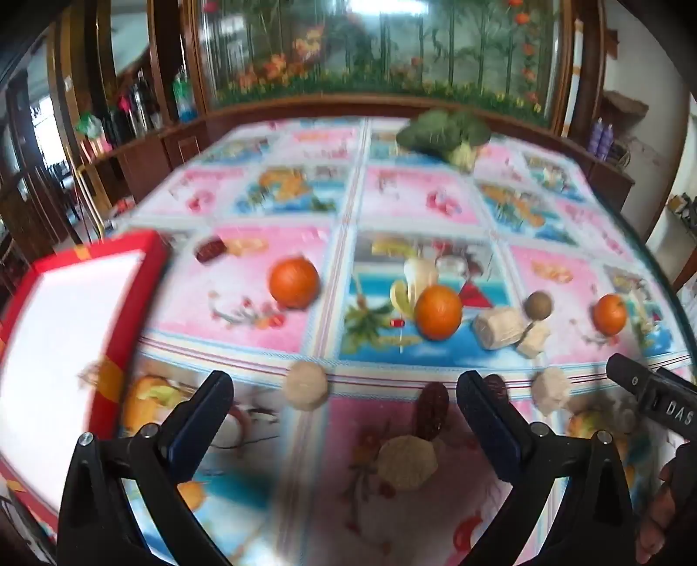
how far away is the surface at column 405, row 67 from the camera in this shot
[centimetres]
87 cm
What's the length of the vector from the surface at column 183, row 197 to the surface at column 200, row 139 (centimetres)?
117 cm
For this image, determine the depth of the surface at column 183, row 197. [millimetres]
296 mm
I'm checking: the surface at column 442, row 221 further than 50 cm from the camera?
no
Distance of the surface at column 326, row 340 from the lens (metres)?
0.16 m
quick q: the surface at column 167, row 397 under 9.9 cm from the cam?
no
